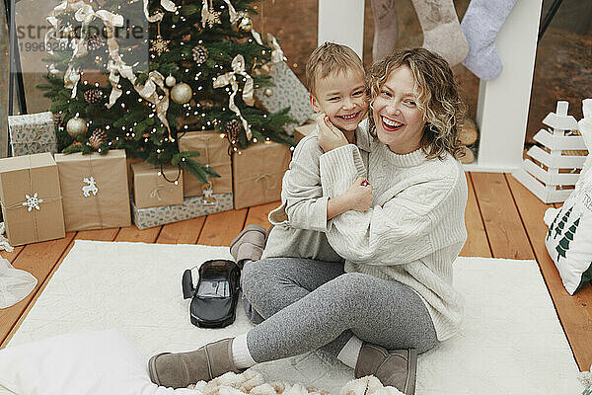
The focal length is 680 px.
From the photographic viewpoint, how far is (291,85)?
2873 millimetres

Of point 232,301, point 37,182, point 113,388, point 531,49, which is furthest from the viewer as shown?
point 531,49

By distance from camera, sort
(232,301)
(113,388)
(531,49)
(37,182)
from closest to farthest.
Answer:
1. (113,388)
2. (232,301)
3. (37,182)
4. (531,49)

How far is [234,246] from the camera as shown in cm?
230

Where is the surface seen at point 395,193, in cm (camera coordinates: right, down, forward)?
(25, -1, 174)

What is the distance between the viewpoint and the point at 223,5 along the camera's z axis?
260 centimetres

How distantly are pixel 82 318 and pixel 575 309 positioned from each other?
153 cm

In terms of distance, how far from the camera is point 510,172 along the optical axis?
3.28m

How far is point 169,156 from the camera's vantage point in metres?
2.62

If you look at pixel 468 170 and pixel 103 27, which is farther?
pixel 468 170

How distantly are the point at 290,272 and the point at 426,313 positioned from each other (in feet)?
1.27

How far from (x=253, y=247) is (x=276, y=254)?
251 mm

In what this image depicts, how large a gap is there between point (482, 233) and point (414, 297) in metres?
1.03

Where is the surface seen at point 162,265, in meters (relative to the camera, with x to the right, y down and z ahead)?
(-0.46, 0.23, 2.38)

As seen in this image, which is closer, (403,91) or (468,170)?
(403,91)

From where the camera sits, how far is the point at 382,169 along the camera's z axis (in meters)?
1.83

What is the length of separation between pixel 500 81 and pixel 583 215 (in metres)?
1.08

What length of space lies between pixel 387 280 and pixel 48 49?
5.25 feet

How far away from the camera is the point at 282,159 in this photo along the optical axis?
2855mm

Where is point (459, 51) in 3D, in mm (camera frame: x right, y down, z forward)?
(720, -641, 3012)

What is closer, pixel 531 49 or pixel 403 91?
pixel 403 91

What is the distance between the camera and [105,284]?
224 centimetres

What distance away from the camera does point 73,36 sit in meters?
2.52
